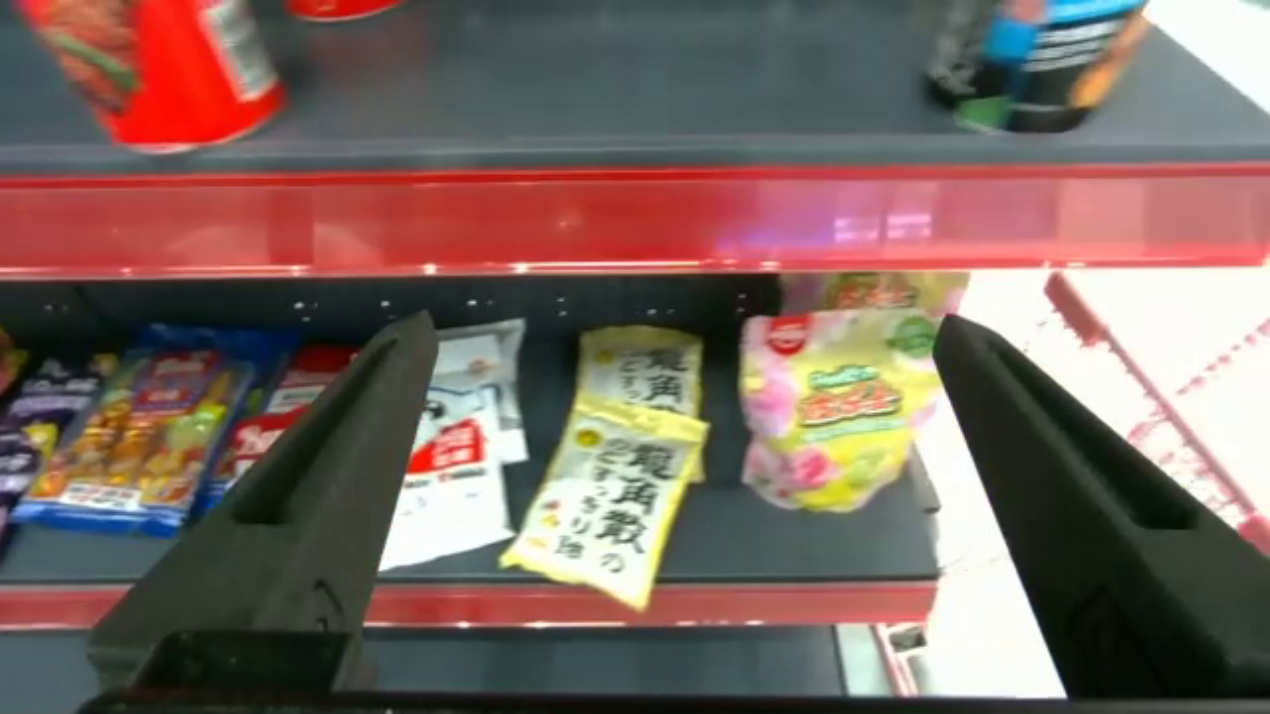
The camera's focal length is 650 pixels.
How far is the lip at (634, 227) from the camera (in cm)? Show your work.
Real size ~ 3.8 cm
Endpoints: (634, 171), (635, 270)
Apparent size = sqrt((635 - 634)**2 + (270 - 171)**2) = 99 px
Depth = focal length * real size / apparent size = 650 * 3.8 / 99 = 24.9 cm
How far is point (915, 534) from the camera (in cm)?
58.8
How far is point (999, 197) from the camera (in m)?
0.246
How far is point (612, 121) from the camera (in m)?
0.256
